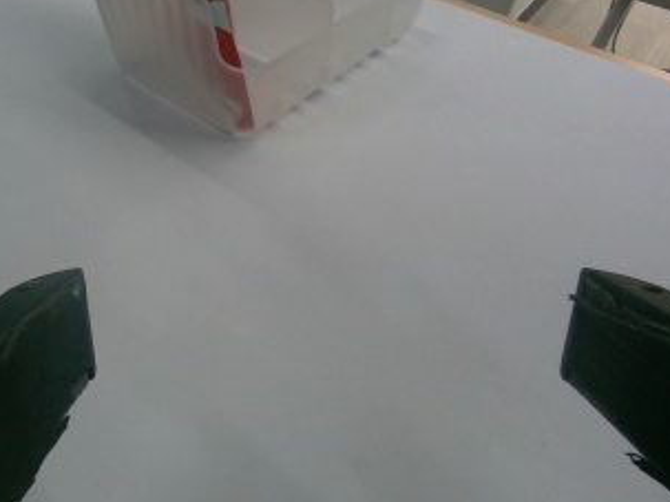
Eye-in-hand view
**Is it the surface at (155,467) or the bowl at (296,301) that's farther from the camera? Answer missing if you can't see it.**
missing

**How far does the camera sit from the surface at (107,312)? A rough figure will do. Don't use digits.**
Two hundred eleven millimetres.

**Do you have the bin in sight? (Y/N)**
Y.

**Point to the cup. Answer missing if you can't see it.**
missing

